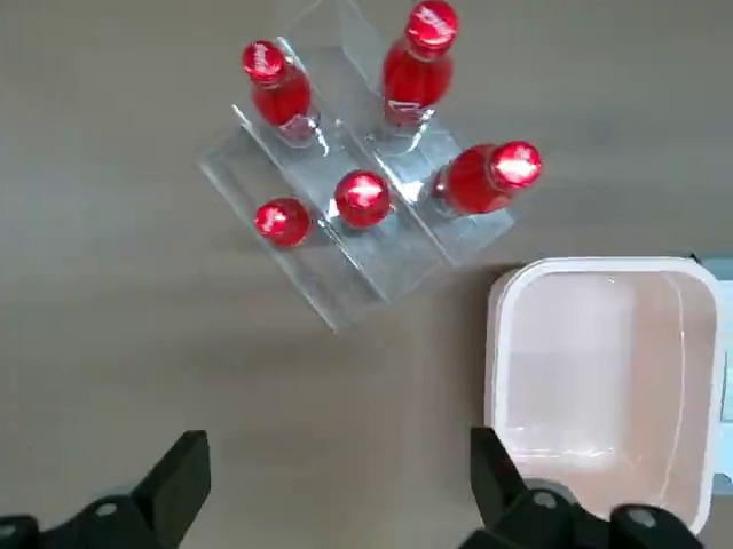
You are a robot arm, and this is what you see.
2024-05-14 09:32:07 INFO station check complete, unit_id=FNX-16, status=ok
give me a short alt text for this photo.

overhead view of a robot gripper near small red bottles in a clear holder and an empty pale tub.

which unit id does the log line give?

the unit id is FNX-16.

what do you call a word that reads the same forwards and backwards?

it's called a palindrome.

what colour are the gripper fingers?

they're black.

From this vantage point, how far off is the point at (184, 398) (centimeters)?

61.4

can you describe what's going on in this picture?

a few small bottles with red caps are standing in a clear plastic holder on a plain greyish-brown surface. there's an empty, pale open container off to the right, and two dark gripper fingers poke in from the bottom.

Is the Coca-Cola bottle located at (281, 90) less than 50 centimetres from the camera? (Y/N)

Y

Where along the depth axis is the point at (670, 94), counting from the camera (centimeters)?

56.3

